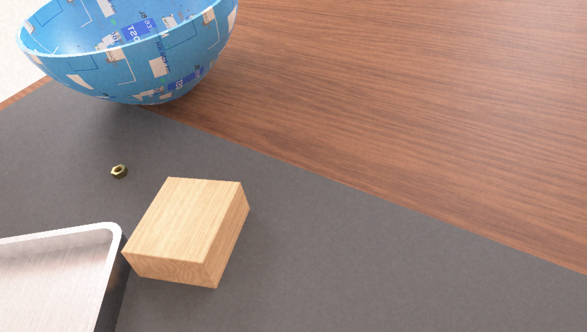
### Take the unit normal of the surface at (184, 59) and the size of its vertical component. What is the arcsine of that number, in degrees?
25 degrees.

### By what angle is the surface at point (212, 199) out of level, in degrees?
0 degrees.

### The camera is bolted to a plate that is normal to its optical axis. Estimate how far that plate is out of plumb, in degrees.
43 degrees.

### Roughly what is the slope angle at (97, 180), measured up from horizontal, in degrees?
0 degrees.

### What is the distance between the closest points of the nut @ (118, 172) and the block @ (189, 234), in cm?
5.8 centimeters.

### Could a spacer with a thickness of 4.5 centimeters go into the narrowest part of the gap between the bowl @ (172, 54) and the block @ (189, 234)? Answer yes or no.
Yes.

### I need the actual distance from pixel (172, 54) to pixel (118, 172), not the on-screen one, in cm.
9.2 centimeters.

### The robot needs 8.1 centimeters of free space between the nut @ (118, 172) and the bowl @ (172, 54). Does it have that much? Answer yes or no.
No.

